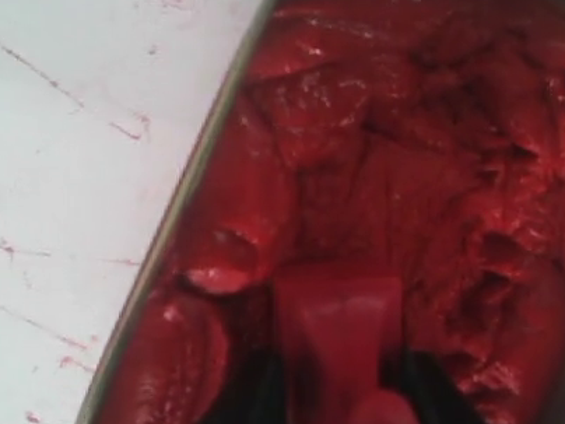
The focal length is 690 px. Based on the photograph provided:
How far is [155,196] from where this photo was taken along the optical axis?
6.83 inches

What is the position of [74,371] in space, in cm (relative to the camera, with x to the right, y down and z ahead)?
(-5.3, 4.1, 18.3)

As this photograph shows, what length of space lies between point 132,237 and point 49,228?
2.0 centimetres

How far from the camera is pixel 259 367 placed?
10.7 centimetres

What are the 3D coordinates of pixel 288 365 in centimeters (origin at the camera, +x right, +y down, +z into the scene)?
(0.1, 2.5, 11.0)

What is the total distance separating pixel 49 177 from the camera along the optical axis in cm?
17.5

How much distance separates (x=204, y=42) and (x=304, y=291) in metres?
0.081

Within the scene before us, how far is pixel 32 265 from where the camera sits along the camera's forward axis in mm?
179

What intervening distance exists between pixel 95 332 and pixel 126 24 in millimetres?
77

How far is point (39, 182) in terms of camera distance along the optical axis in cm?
17.5

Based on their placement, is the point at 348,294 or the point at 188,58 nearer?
the point at 348,294

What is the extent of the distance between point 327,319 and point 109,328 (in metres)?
0.088

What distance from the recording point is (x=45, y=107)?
0.172 meters

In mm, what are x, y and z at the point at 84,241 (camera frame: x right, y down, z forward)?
(-49, 7, 177)

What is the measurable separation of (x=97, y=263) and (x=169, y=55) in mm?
55

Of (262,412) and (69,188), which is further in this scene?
(69,188)

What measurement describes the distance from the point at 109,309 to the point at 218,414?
0.310 feet

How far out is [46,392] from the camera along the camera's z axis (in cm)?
18.4

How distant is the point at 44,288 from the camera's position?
7.07 inches

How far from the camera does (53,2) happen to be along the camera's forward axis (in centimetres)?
16.8
